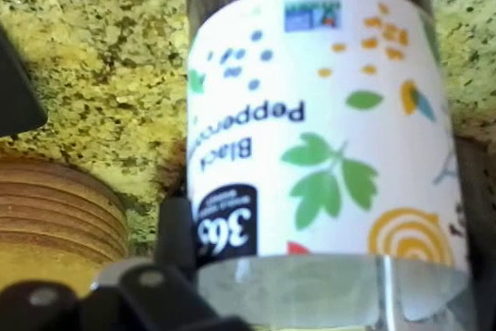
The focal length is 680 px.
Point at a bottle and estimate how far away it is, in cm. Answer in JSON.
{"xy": [322, 184], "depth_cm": 13.2}
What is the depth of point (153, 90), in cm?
50.6
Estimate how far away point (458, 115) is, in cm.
51.5
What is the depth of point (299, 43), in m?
0.15
